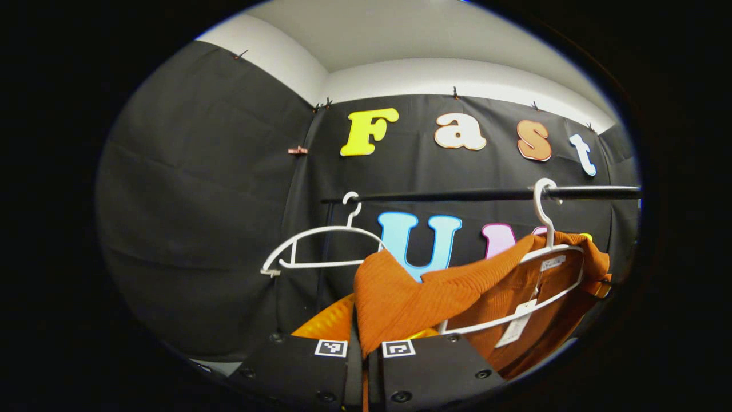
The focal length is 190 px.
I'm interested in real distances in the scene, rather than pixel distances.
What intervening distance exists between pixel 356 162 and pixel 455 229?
0.569 meters

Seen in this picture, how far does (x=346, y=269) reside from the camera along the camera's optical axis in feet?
2.501

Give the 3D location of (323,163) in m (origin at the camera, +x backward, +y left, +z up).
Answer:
(-0.948, 0.229, 0.280)

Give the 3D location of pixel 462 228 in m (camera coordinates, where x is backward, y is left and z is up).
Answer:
(-0.614, -0.361, -0.082)

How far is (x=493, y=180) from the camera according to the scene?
597mm

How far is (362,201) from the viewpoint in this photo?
411mm

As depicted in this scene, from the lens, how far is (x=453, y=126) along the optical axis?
0.705 meters

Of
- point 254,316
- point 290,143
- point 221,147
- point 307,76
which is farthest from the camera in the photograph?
point 307,76

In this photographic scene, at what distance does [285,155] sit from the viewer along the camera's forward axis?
936 mm

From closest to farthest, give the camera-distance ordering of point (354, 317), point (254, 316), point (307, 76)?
1. point (354, 317)
2. point (254, 316)
3. point (307, 76)

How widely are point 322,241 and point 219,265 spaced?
1.713ft

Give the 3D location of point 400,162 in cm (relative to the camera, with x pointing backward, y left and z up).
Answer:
(-77.4, -15.1, 23.6)

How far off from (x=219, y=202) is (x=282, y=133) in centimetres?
56.9

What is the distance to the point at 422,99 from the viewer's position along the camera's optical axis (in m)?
0.799

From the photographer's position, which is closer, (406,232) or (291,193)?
(406,232)

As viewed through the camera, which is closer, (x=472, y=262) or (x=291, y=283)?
(x=472, y=262)

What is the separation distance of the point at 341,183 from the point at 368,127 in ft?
1.219

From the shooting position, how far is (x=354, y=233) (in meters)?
0.789

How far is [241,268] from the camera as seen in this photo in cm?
68.0

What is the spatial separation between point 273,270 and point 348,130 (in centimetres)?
94.9

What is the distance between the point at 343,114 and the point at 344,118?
0.046 meters

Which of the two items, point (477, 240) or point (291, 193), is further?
point (291, 193)

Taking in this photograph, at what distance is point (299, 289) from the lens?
2.742ft
